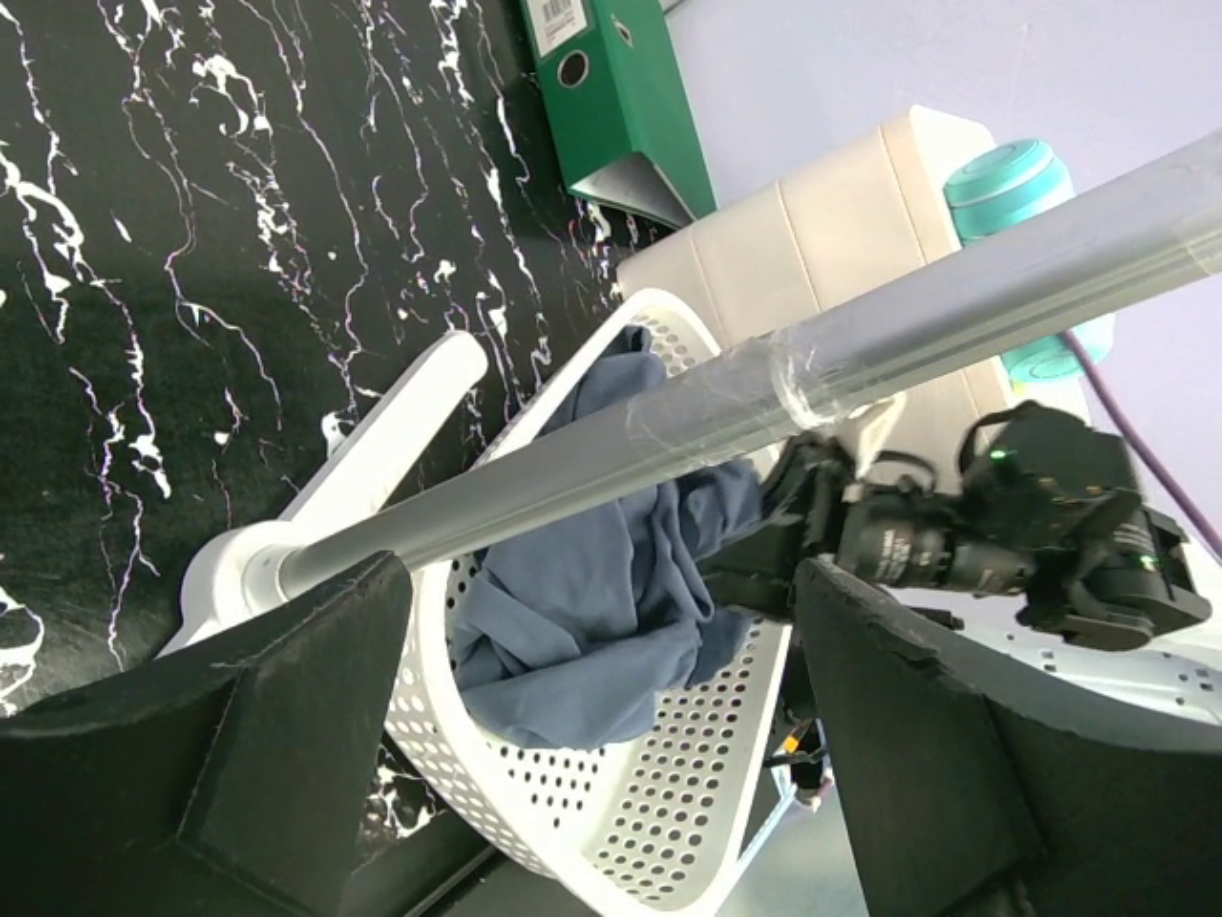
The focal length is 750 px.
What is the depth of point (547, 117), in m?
0.61
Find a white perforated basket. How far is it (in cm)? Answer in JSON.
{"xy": [638, 822], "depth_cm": 41.5}
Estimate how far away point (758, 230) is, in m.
0.55
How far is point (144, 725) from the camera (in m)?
0.07
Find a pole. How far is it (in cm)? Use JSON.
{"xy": [1138, 237], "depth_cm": 12.3}
